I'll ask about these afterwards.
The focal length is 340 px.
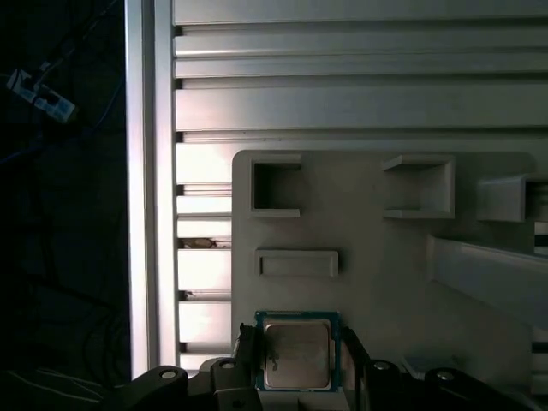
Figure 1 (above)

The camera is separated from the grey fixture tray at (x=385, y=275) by 243 mm.
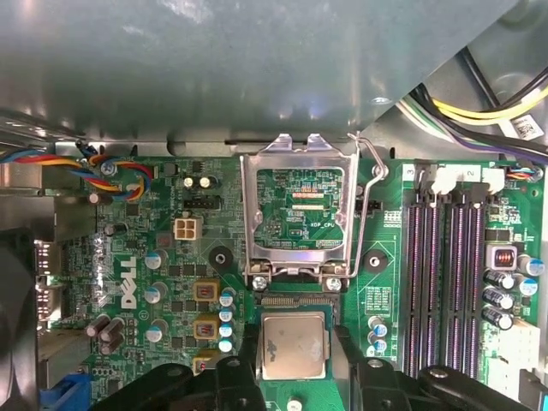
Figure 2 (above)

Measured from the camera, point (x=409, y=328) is 160 mm away.
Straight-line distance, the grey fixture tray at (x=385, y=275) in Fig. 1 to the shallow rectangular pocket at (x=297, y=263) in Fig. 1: 65 mm.
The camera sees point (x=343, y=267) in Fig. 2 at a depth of 159 mm.
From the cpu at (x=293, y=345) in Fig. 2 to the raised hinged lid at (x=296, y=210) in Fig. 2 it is 64 mm.
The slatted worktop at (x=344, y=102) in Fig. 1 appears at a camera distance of 249 mm.
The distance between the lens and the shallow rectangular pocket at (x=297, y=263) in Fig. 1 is 236 mm.
